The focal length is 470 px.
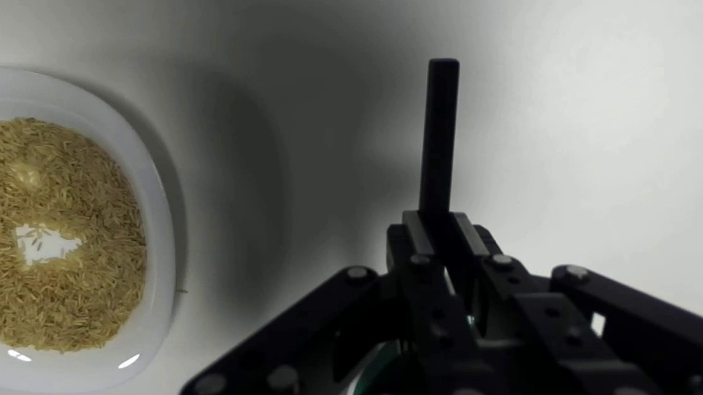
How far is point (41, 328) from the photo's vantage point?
1.030 ft

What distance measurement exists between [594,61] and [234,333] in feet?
0.96

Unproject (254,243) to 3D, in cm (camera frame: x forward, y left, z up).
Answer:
(31.2, 6.5, -3.1)

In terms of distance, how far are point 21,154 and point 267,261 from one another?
173 mm

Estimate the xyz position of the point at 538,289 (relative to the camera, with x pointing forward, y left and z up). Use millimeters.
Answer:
(117, -48, -23)

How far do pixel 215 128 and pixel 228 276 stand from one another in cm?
10.1

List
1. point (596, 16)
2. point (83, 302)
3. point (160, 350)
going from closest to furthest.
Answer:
point (596, 16)
point (83, 302)
point (160, 350)

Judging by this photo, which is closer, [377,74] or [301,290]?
[377,74]

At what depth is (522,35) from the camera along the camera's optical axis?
263 mm

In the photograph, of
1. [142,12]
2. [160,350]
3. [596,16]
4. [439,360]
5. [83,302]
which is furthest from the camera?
[160,350]

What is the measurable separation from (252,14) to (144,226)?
14.8 centimetres

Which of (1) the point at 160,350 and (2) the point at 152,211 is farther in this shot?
(1) the point at 160,350

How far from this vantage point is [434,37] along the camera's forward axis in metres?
0.27

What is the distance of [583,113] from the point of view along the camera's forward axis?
27.1cm

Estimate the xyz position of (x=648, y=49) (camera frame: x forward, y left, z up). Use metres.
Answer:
(0.259, -0.169, 0.084)

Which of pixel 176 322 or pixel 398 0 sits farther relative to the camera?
pixel 176 322

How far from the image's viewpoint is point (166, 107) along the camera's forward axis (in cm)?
29.4

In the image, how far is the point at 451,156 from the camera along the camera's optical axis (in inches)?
6.33

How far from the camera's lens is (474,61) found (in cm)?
27.0

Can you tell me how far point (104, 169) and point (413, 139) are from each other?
0.645 feet

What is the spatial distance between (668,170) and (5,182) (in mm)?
424

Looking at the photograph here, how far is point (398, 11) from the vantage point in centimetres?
26.6

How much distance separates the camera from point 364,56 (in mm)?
275
